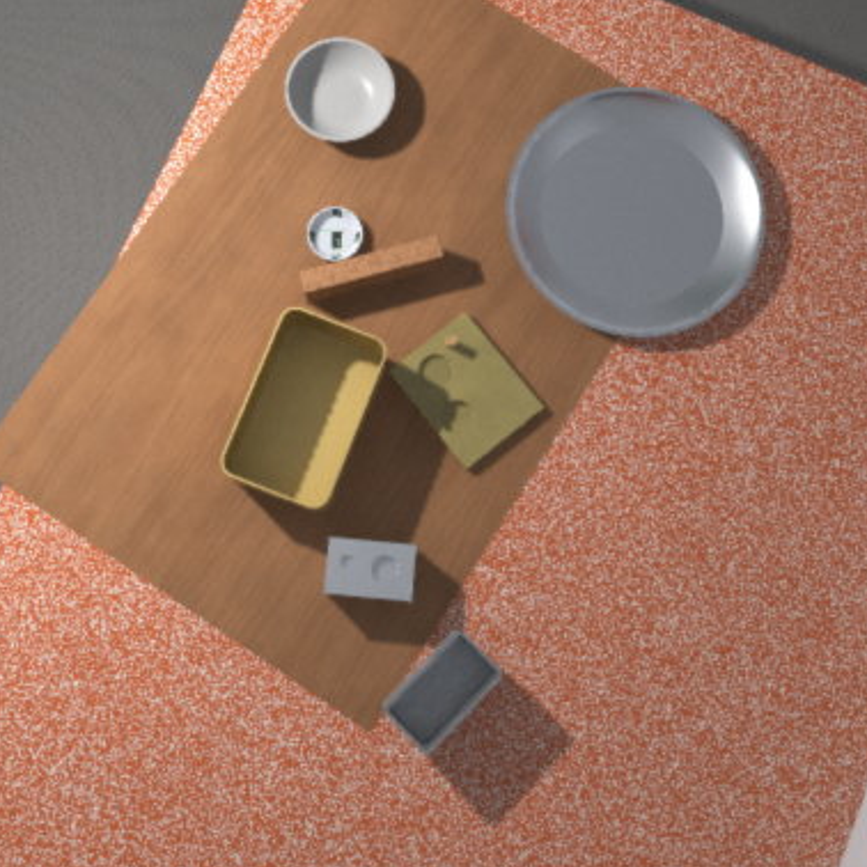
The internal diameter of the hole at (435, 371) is 3.0 cm.
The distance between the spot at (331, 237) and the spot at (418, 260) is 9.1 cm.
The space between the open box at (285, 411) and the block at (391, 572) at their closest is 2.5 cm.
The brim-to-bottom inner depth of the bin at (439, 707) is 5.0 cm.
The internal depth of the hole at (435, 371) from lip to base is 0.4 cm.
